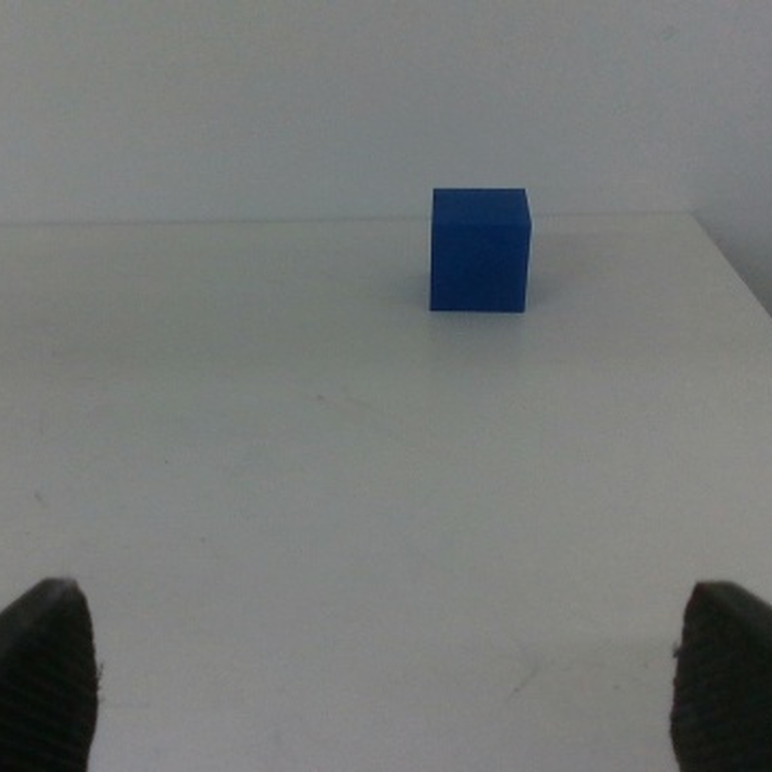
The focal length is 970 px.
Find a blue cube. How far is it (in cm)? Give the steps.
Position in the image: (481, 249)
Edges: (480, 189), (480, 312)
Size in pixels = 312 - 189 = 123 px
Actual size ~ 6.8 cm
Distance = focal length * actual size / size in pixels = 970 * 6.8 / 123 = 53.6 cm
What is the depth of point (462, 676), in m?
0.301
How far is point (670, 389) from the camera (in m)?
0.444
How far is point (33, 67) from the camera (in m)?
0.603
